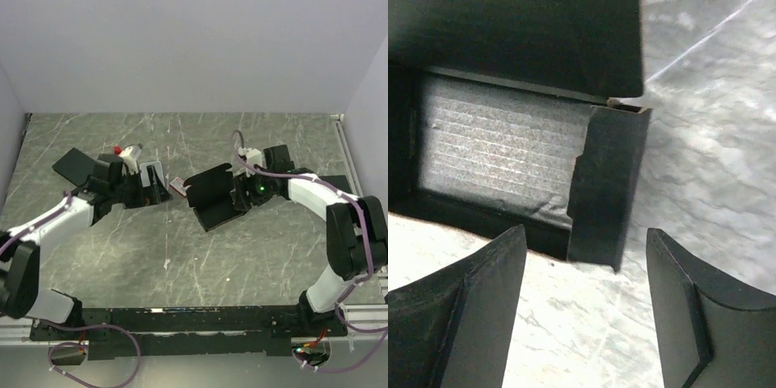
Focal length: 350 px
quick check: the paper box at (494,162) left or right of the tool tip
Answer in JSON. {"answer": "left"}
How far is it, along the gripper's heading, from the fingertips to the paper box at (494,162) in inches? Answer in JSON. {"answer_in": 2.4}
